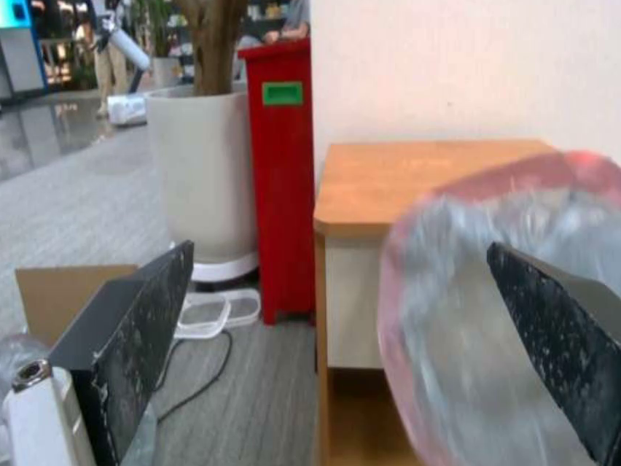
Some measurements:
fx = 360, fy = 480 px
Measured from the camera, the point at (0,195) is 2064 millimeters away.
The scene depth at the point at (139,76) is 3873 millimeters.
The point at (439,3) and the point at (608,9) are 286 millimeters apart.
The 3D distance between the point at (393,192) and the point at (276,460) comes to 480 millimeters.
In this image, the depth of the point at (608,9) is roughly 624 millimeters.
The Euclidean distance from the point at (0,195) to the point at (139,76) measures 2127 millimeters.
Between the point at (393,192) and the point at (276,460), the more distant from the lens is the point at (276,460).
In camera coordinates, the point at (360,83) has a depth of 700 millimeters.
